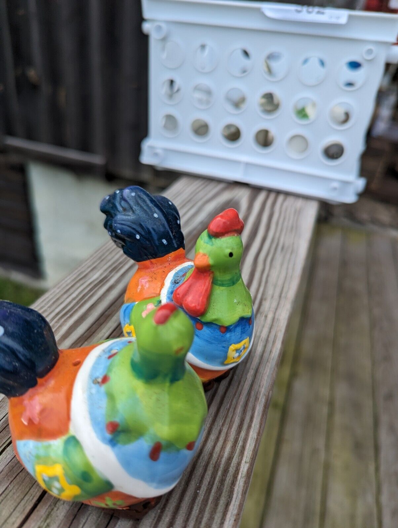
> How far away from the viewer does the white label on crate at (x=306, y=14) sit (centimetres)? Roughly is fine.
I'd say 61 cm.
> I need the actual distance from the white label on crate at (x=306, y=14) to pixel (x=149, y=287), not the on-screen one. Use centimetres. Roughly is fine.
Roughly 39 cm in a straight line.
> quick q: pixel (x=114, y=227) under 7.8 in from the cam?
no
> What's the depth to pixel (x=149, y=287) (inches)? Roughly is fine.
16 in.
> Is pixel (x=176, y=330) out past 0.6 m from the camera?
no
